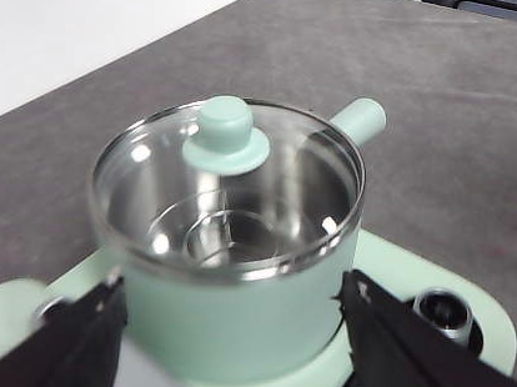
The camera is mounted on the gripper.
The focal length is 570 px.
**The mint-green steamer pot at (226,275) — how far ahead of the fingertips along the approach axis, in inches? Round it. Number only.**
5

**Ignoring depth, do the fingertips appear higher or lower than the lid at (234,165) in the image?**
lower

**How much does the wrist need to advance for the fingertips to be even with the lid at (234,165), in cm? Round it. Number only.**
18

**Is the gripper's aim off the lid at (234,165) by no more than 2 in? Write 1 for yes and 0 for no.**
1

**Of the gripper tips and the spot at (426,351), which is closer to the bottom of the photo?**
the spot at (426,351)

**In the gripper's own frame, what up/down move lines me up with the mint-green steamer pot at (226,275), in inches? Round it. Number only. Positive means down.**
3

